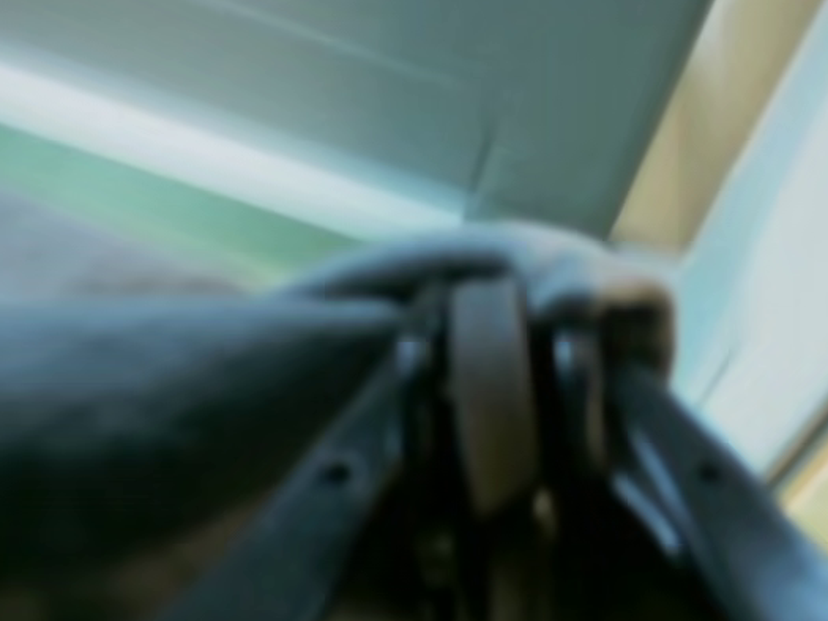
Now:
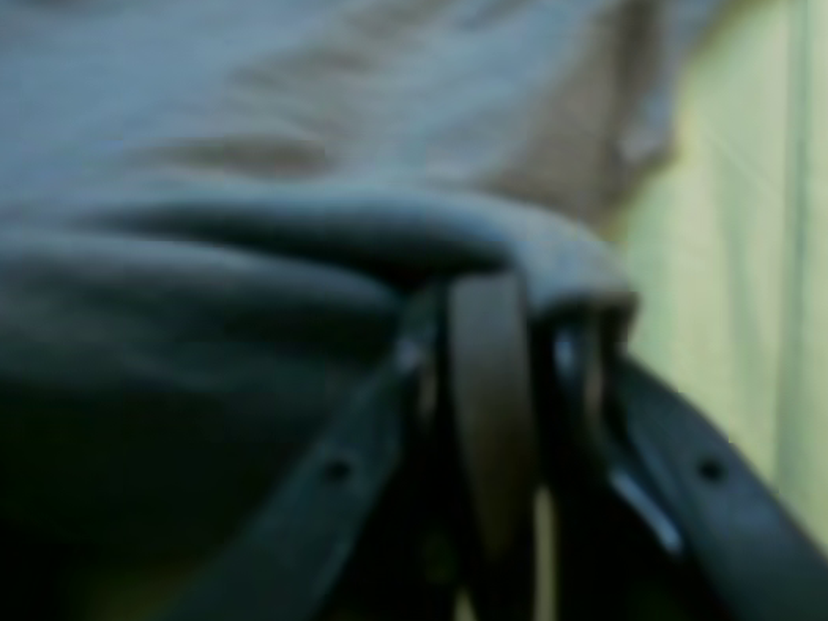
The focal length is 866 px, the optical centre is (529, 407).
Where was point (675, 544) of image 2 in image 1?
on the gripper
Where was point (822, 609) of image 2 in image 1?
on the gripper
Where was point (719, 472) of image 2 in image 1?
on the gripper
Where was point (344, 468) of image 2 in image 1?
on the gripper
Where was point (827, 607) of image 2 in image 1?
on the gripper
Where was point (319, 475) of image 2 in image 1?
on the gripper
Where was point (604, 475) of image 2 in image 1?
on the gripper
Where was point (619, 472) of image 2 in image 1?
on the gripper
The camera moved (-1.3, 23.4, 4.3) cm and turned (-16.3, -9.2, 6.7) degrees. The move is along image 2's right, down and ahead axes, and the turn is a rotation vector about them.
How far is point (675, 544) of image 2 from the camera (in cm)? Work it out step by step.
In image 1: it moves with the camera, so can't triangulate
Depth ≈ 7.5 cm
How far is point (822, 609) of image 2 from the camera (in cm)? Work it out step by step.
In image 1: it moves with the camera, so can't triangulate
Depth ≈ 6.6 cm
